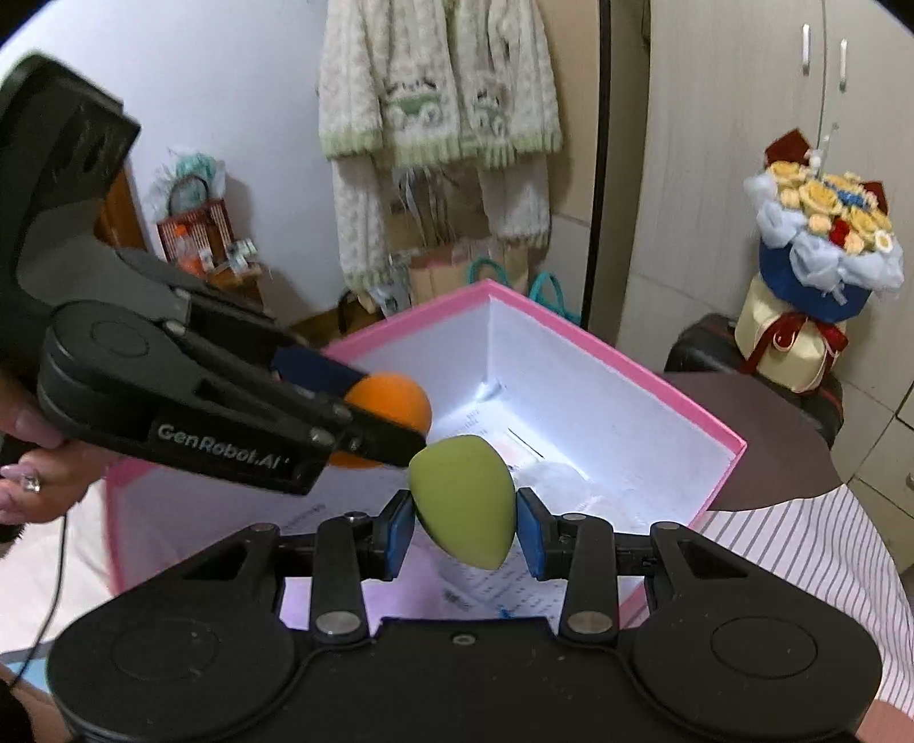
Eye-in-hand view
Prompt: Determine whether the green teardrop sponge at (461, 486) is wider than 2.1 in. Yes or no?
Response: No

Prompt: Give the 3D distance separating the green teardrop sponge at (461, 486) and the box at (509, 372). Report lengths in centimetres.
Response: Roughly 21.1 cm

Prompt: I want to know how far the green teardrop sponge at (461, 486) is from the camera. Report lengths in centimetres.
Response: Roughly 13.0 cm

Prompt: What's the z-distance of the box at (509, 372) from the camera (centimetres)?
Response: Roughly 33.1 cm

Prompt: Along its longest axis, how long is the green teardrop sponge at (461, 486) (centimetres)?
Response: Roughly 4.4 cm

